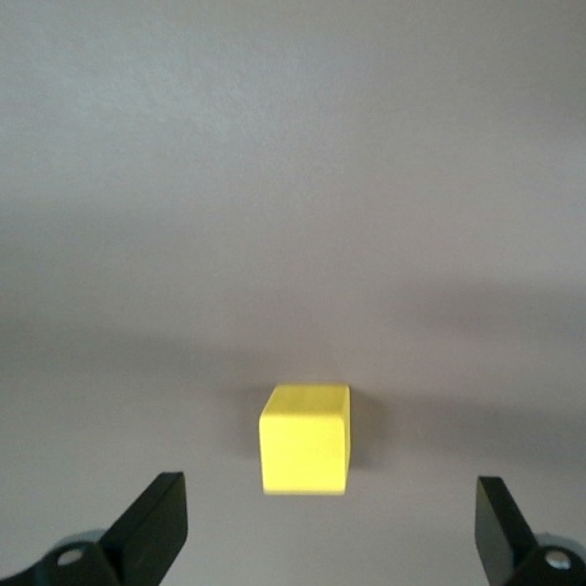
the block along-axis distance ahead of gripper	11.7 cm
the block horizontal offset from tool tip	left by 2.5 cm
